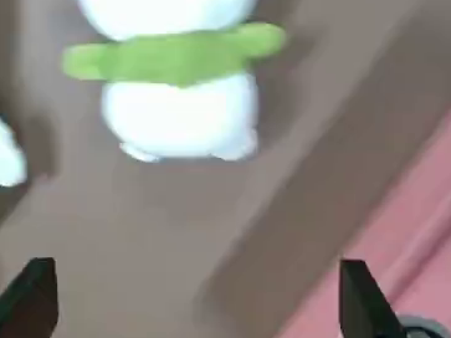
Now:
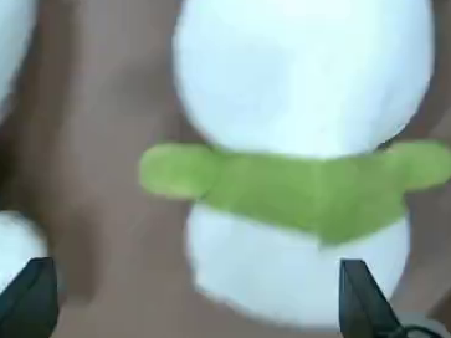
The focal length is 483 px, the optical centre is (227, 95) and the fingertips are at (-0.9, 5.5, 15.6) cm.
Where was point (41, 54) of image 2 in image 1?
out of view
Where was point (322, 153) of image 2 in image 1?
[173, 30]
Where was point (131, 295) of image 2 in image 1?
[81, 166]
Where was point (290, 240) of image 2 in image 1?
[158, 88]
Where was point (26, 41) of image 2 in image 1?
out of view
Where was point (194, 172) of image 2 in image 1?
[100, 60]
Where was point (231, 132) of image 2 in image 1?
[119, 28]
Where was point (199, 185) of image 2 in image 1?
[104, 69]
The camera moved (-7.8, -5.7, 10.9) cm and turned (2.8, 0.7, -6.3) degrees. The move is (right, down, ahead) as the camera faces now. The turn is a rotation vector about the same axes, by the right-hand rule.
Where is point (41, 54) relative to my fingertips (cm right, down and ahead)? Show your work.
Same point in image 1: out of view, so can't triangulate
Estimated depth ≈ 29.8 cm
Right of the camera = (x - centre x) * depth / focal length = (41 - 227) * 29.8 / 483 = -11.5 cm
Down from the camera = (y - centre y) * depth / focal length = (54 - 95) * 29.8 / 483 = -2.5 cm
From the fingertips = (right, down, depth) - fingertips = (-11.5, -2.5, 29.8) - (-0.9, 5.5, 15.6) = (-10.6, -8.0, 14.2) cm
Between the fingers? no
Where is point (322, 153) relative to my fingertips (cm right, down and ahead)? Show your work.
Same point in image 1: (173, 30)
Lens distortion: small
With the camera's turn undone = (173, 30) rotated by (-2.8, -0.7, 6.3) degrees = (173, 48)
Disparity in x = 173 - 322 = -149 px
Pixels from centre = 173 - 227 = -54 px
Depth = (focal length * move right - pixels from centre * move ahead) / disparity = (483 * (-7.8) - (-54) * 10.9) / (-149) = (-3767.4 - (-588.6)) / (-149) = -3178.8 / (-149) = 21.3 cm
Right of the camera = (x - centre x) * depth / focal length = (322 - 227) * 21.3 / 483 = 4.2 cm
Down from the camera = (y - centre y) * depth / focal length = (153 - 95) * 21.3 / 483 = 2.6 cm
From the fingertips = (right, down, depth) - fingertips = (4.2, 2.6, 21.3) - (-0.9, 5.5, 15.6) = (5.1, -2.9, 5.7) cm
Between the fingers? no
